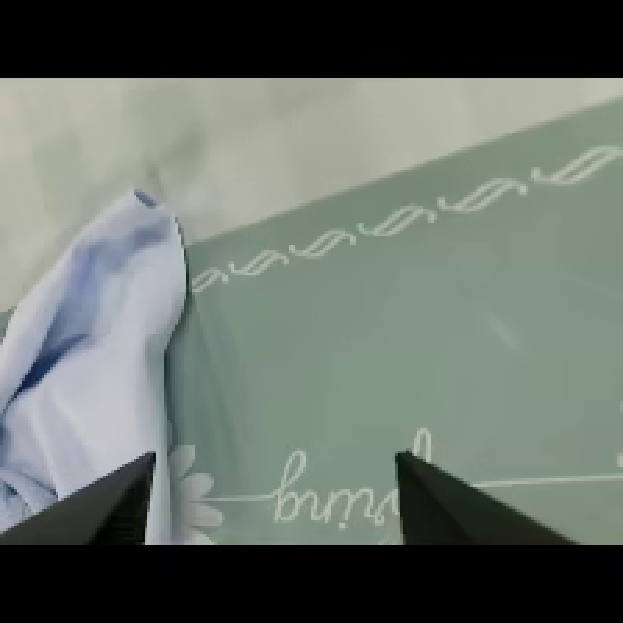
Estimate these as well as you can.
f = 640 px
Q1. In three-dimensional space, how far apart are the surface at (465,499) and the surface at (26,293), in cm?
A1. approx 32.0 cm

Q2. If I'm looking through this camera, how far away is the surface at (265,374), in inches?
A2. I'd estimate 12.5 in.

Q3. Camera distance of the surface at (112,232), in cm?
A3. The depth is 34.6 cm.

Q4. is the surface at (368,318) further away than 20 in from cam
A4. nope

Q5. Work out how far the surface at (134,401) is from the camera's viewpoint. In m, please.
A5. 0.344 m, roughly.

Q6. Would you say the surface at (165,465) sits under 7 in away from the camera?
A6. nope

